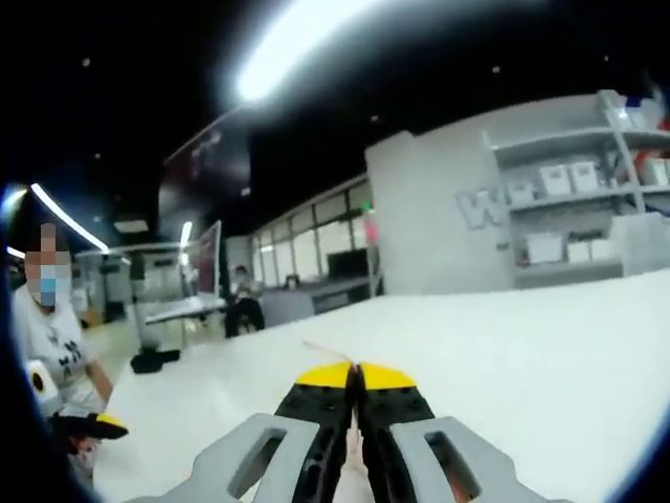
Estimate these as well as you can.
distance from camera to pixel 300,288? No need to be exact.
2.4 m
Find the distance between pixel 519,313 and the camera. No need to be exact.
0.5 m
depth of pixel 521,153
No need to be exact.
1.5 m
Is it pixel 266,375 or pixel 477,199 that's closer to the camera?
Pixel 266,375
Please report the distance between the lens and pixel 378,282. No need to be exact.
2.9 m
